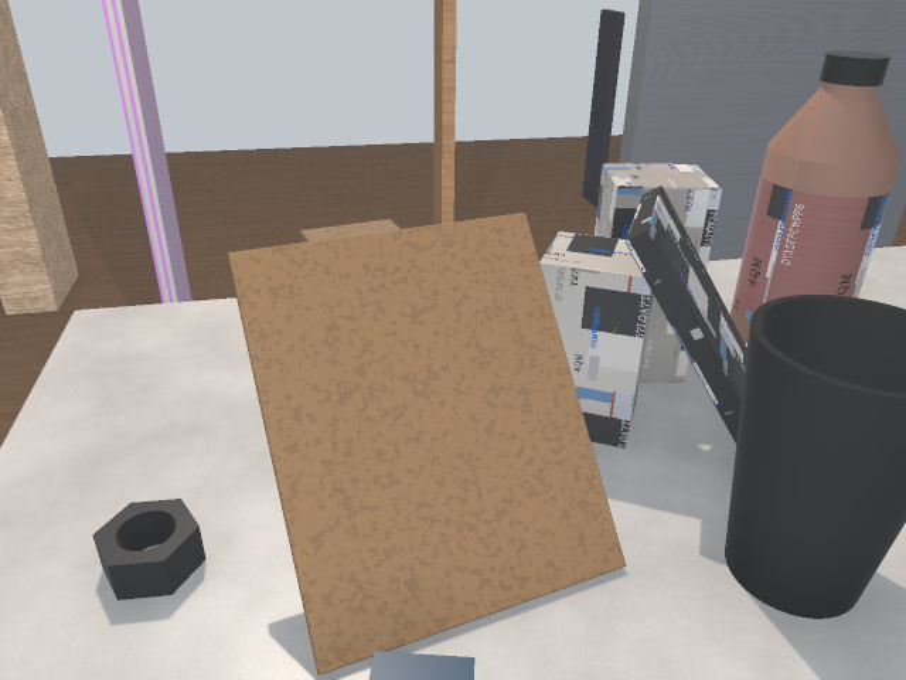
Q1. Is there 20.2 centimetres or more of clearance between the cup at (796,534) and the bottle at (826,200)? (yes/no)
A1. No.

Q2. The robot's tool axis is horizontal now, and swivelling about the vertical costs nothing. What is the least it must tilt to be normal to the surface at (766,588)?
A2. Around 6°.

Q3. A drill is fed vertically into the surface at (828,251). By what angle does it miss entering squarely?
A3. Around 90°.

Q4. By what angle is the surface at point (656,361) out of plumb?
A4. Around 0°.

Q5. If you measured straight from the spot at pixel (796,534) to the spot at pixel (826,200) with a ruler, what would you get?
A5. Around 20.6 centimetres.

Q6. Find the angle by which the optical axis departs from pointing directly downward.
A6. Around 61°.

